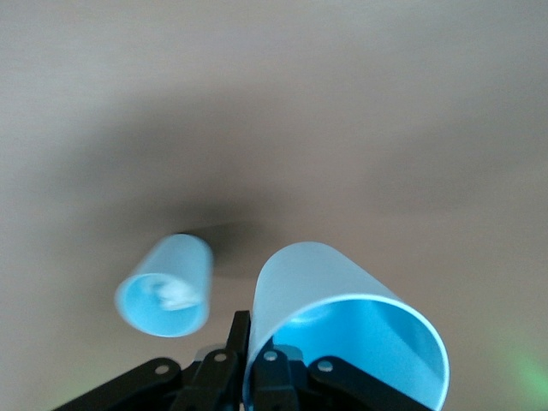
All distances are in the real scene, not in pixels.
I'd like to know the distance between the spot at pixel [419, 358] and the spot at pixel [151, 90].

0.282 m.

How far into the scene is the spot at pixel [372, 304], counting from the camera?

0.194 m.

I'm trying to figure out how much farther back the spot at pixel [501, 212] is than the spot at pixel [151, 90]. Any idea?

0.048 m.

